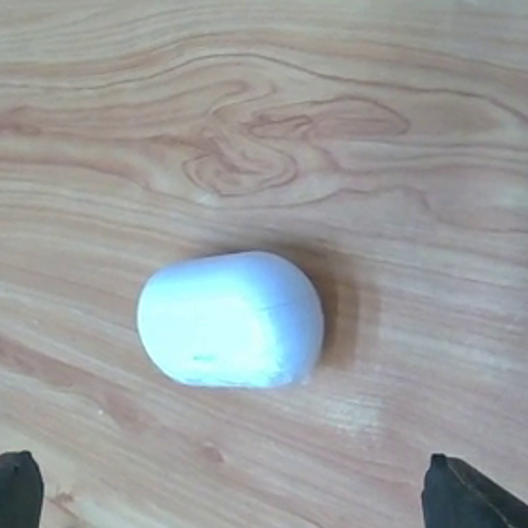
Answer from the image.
- viewer distance to the white case located at (230, 318) (centimetres): 22.4
- breadth of the white case located at (230, 318) (centimetres): 3.9
